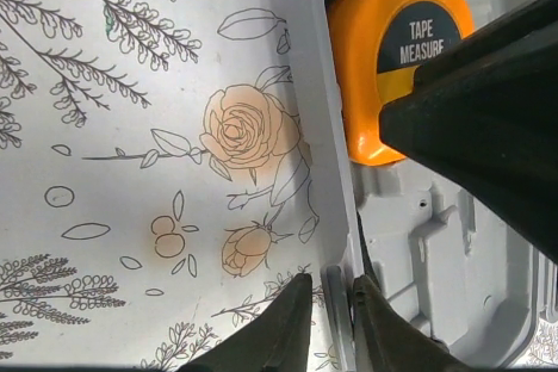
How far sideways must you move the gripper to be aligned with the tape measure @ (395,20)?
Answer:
0.8 in to the right.
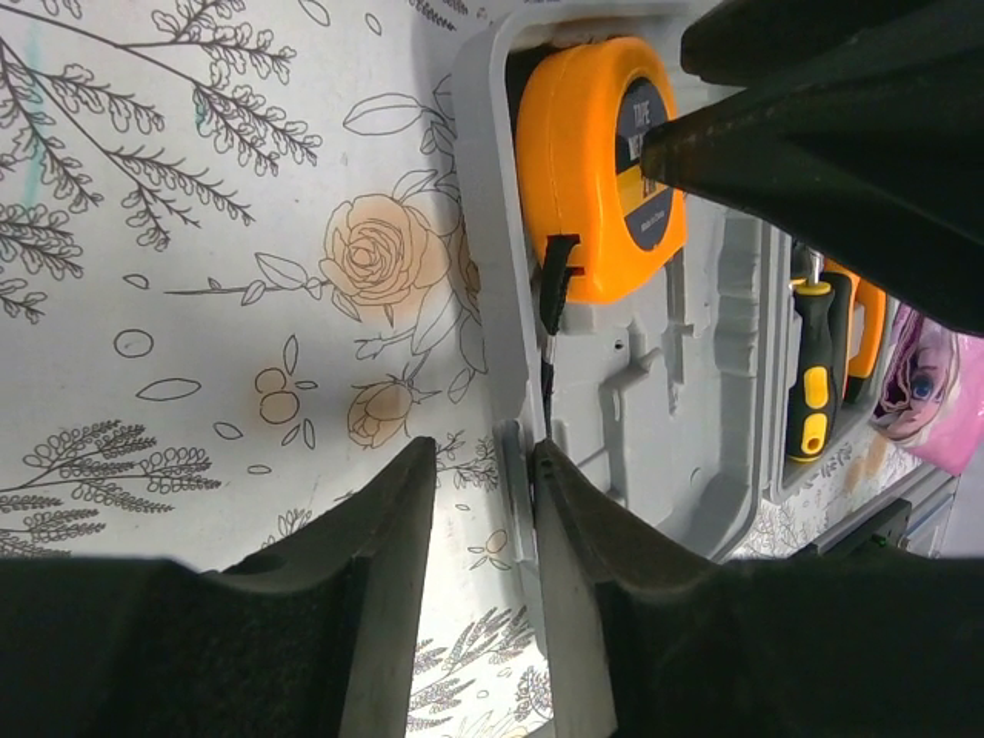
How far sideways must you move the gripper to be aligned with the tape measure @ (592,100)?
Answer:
1.0 in to the right.
